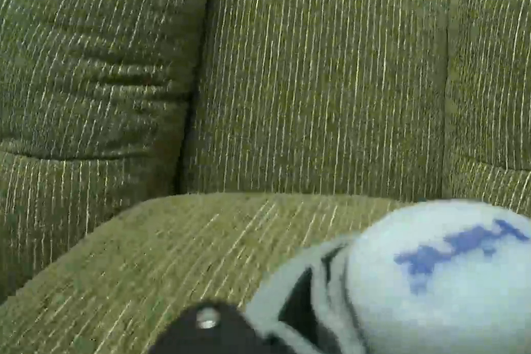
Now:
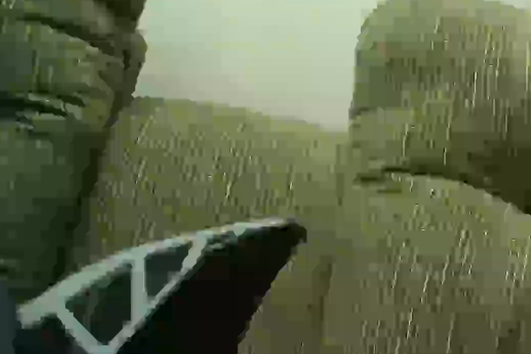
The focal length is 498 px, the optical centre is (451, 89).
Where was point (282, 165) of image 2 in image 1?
out of view
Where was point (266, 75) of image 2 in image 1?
out of view
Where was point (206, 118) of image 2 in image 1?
out of view
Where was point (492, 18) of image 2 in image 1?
out of view
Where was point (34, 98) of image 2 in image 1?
out of view
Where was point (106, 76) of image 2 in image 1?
out of view
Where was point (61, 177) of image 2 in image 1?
out of view
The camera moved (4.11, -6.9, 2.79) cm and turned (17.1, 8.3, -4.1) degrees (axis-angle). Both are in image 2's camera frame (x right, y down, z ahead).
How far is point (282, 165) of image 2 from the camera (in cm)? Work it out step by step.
Match in image 1: out of view, so can't triangulate
Depth by eye ≈ 60.0 cm
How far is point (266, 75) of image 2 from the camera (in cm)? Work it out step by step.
Match in image 1: out of view, so can't triangulate
Depth by eye ≈ 88.3 cm
